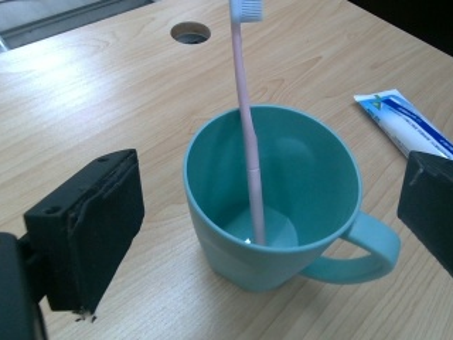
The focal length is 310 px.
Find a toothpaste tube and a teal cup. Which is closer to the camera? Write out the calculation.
Toothpaste tube: at (415, 136), depth ≈ 28.2 cm
Teal cup: at (309, 169), depth ≈ 19.4 cm
Depths: 19.4 < 28.2
Closer to the camera: teal cup
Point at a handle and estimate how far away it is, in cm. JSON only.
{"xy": [370, 234], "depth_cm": 14.5}
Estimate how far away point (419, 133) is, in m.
0.281
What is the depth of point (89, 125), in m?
0.280
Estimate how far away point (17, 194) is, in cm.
23.6
